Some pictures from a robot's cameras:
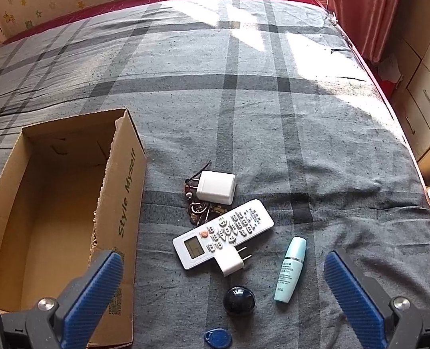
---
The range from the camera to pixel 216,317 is 27.0 centimeters.
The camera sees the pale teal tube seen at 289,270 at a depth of 27.9 centimeters.
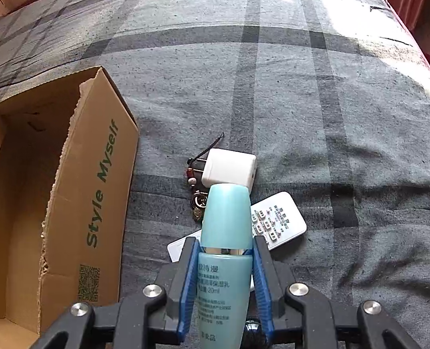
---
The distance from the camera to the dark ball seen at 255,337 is 16.9 centimeters.
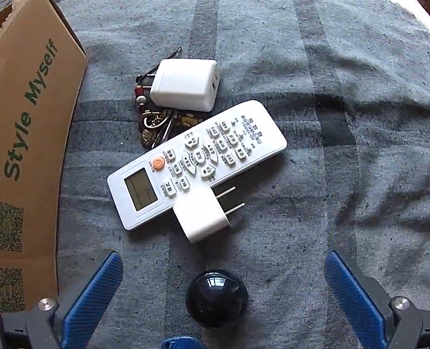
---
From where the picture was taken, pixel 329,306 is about 14.2 centimeters away.
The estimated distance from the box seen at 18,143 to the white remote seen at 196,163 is 13.6 centimeters.
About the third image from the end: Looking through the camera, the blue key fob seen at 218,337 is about 25.0 centimeters away.
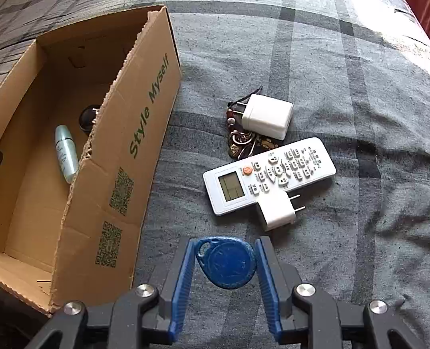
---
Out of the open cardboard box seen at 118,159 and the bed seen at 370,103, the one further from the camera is the bed.
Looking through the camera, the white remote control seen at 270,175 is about 23.8 centimeters away.
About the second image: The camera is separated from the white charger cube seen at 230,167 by 25.2 centimeters.
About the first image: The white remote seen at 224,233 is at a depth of 32.0 centimeters.
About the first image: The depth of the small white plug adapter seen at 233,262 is 29.1 centimeters.
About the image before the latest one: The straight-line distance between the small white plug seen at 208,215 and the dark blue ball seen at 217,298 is 5.2 centimeters.
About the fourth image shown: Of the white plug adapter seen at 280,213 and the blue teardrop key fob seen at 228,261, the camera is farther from the white plug adapter.
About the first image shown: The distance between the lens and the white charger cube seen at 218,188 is 35.1 centimeters.
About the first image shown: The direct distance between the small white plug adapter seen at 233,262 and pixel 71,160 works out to 33.4 centimeters.
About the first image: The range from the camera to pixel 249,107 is 46.5 centimeters.
